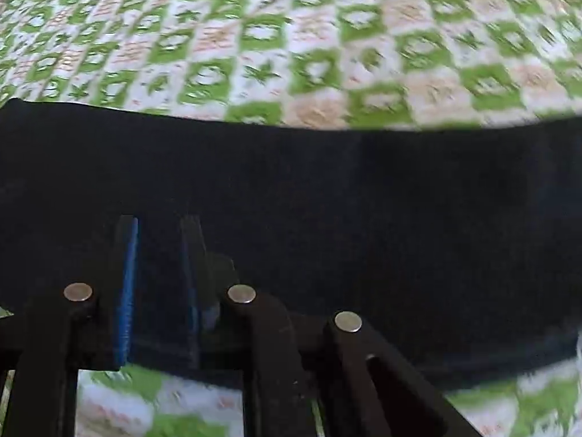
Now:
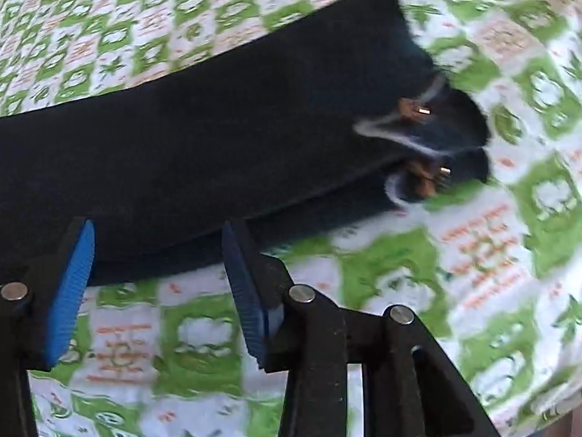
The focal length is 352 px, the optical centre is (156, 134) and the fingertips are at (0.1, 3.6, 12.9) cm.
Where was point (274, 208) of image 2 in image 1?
[509, 355]
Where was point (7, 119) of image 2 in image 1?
[110, 114]
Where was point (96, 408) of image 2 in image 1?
out of view
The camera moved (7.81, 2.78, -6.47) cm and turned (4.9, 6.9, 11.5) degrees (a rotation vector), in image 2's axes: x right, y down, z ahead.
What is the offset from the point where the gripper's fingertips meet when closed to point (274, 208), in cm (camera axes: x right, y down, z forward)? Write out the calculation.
In image 1: (509, 355)
Lens distortion: too large to triangulate
Depth ~ 13.8 cm
Right of the camera ~ 4.9 cm
Down from the camera ~ 3.1 cm
From the fingertips = (right, down, depth) - fingertips = (4.9, 3.1, 13.8) - (0.1, 3.6, 12.9) = (4.8, -0.5, 0.9) cm
Between the fingers? maybe
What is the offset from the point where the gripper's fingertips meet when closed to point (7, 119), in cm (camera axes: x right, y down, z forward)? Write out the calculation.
In image 1: (110, 114)
Lens distortion: too large to triangulate
Depth ~ 31.8 cm
Right of the camera ~ -14.4 cm
Down from the camera ~ -1.4 cm
From the fingertips = (right, down, depth) - fingertips = (-14.4, -1.4, 31.8) - (0.1, 3.6, 12.9) = (-14.5, -5.0, 18.9) cm
Between the fingers? no
